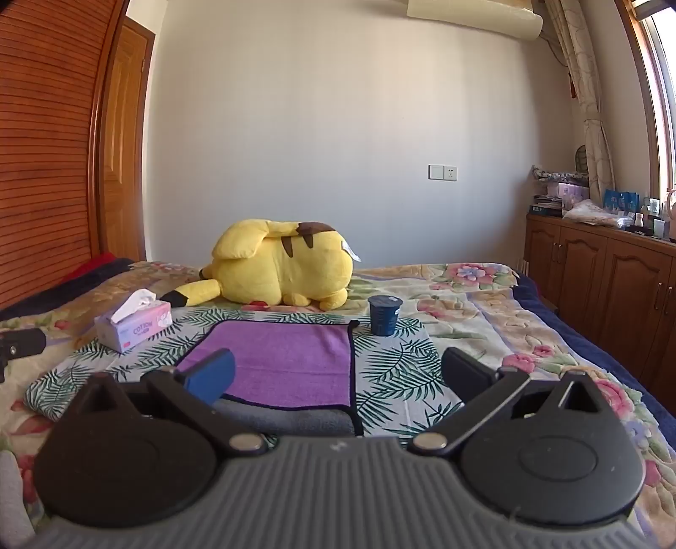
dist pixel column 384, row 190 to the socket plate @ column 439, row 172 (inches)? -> 13.5 in
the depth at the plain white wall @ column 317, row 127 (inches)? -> 64.6 in
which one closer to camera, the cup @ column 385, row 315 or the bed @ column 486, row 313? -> The cup
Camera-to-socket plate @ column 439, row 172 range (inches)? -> 65.8 in
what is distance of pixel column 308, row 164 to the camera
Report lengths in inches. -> 67.0 in
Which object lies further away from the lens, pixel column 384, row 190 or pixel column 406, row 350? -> Pixel column 384, row 190
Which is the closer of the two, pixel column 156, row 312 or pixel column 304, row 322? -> Pixel column 156, row 312
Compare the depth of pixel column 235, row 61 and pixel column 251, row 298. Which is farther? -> Pixel column 235, row 61
